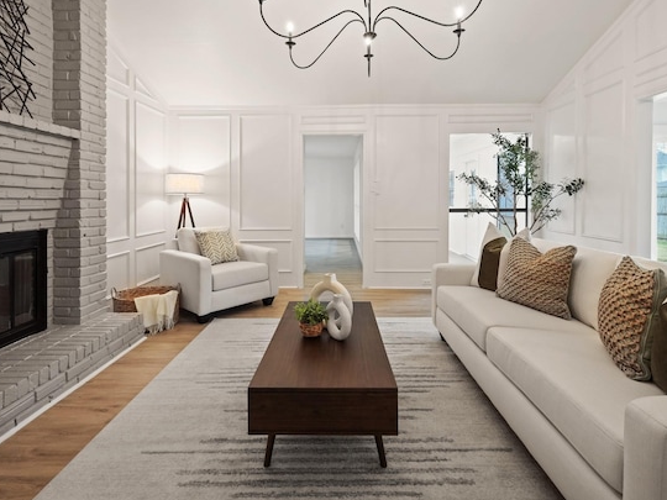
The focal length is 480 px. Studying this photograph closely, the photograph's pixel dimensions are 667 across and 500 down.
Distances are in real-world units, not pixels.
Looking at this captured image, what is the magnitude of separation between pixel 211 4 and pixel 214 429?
3.67m

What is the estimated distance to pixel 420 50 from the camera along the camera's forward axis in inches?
195

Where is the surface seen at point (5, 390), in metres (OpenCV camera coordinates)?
(-1.51, 0.65, 2.16)

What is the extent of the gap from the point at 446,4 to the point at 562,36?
1317 millimetres

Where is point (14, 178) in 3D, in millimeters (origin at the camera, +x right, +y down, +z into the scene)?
(-1810, -406, 2666)

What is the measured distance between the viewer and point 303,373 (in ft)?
6.41

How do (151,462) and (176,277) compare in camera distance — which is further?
(176,277)

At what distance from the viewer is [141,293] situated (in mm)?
4234

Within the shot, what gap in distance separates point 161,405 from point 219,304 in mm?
1942

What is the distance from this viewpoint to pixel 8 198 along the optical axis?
266 cm

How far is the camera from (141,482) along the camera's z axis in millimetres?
1810

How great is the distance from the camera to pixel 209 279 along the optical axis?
4.30 m

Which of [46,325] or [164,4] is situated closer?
[46,325]

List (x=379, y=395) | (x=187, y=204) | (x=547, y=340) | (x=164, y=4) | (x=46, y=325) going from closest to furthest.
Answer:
(x=379, y=395)
(x=547, y=340)
(x=46, y=325)
(x=164, y=4)
(x=187, y=204)

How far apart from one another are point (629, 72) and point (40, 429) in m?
5.13

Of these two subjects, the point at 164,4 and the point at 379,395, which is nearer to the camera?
the point at 379,395

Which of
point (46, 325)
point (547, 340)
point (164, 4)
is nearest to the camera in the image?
point (547, 340)

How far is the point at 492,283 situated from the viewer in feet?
11.2

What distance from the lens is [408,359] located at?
129 inches

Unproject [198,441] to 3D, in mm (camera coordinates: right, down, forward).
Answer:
(-606, 856, 2135)

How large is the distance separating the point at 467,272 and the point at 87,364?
273 cm

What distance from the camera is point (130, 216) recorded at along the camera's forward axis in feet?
15.7

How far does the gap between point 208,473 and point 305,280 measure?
480cm
